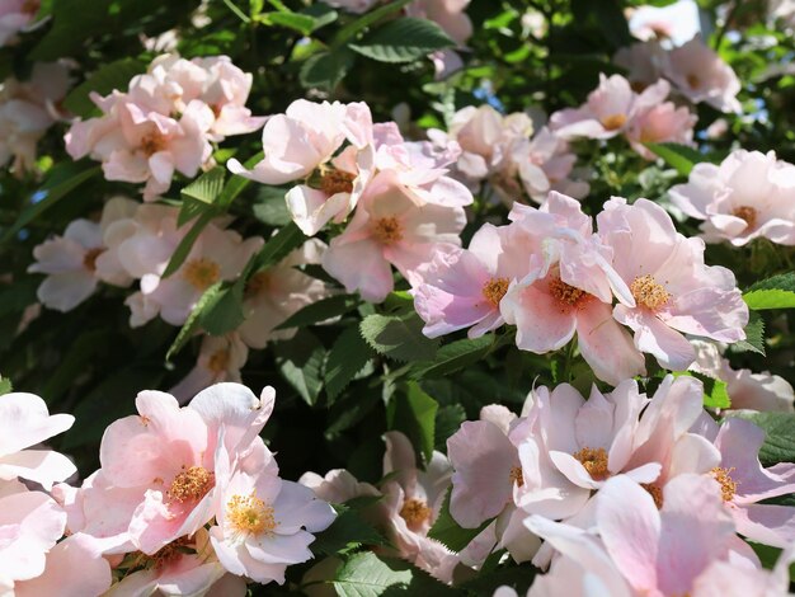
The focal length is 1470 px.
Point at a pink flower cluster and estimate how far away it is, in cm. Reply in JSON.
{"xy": [587, 286], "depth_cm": 52.9}
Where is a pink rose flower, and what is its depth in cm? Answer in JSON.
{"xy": [668, 283], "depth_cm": 56.7}
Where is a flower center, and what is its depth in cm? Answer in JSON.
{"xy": [250, 515], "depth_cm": 53.9}
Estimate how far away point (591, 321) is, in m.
0.55
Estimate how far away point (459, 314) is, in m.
0.57
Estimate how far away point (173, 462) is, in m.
0.56
